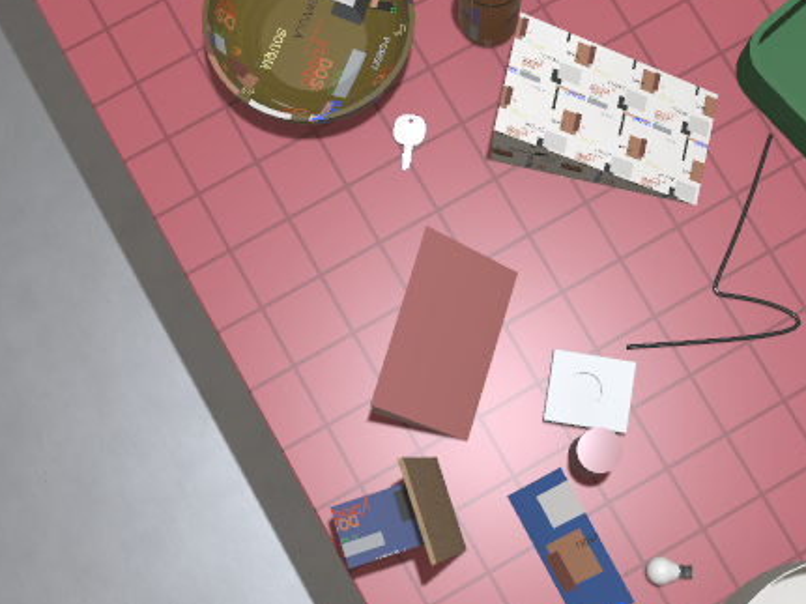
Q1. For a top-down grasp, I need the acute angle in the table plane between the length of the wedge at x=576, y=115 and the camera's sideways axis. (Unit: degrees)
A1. 13 deg

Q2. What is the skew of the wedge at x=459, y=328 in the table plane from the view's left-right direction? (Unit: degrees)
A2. 73 deg

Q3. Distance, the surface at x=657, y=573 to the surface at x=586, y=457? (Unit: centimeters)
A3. 12.3 cm

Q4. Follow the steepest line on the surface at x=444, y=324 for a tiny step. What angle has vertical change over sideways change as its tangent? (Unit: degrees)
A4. 44 deg

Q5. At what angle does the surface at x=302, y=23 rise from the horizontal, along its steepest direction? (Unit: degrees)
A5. 0 deg

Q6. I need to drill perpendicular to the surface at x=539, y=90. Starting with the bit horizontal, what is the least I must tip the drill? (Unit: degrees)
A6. 64 deg

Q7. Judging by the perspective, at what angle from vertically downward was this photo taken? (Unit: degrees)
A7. 10 deg

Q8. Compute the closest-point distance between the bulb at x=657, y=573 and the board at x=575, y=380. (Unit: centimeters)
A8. 10.5 cm

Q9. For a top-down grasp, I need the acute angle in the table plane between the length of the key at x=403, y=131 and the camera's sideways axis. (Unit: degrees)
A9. 82 deg

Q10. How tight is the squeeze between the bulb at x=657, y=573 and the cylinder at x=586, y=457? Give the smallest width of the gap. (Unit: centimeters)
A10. 8.1 cm

